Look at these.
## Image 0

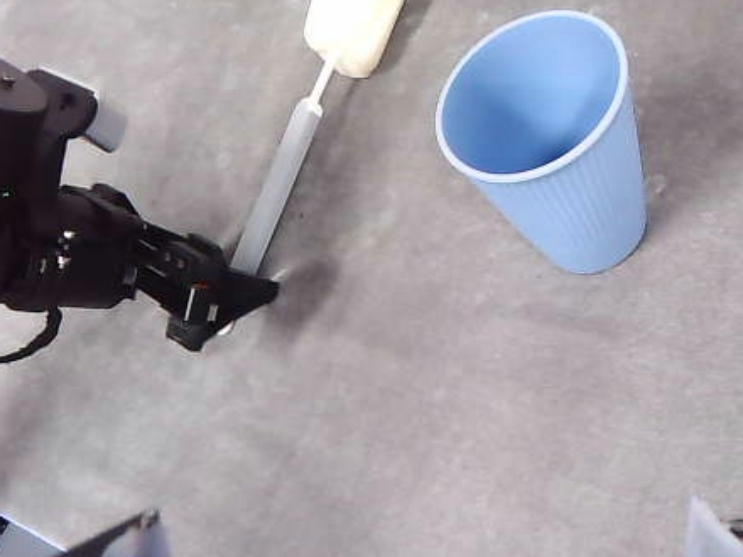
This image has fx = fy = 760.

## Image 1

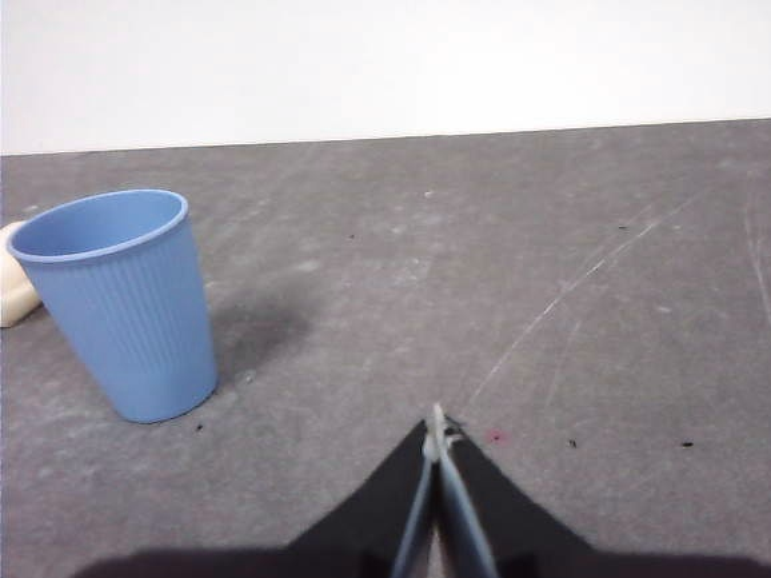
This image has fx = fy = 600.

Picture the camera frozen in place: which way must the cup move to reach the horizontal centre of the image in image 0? left
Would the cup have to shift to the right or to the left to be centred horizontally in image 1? right
